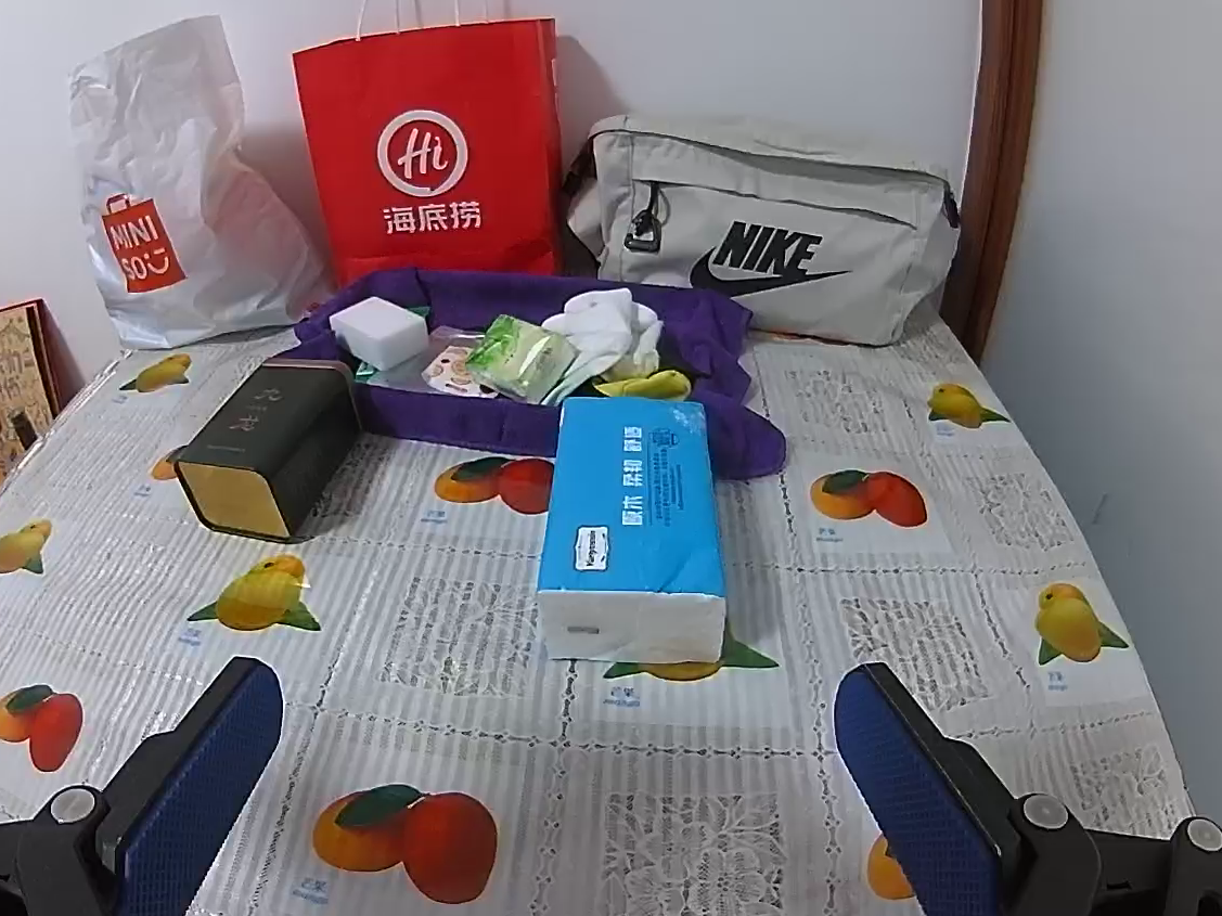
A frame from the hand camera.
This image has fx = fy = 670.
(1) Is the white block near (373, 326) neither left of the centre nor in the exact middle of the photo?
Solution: no
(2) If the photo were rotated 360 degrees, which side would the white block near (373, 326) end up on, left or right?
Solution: left
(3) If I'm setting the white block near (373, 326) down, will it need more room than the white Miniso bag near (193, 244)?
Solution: no
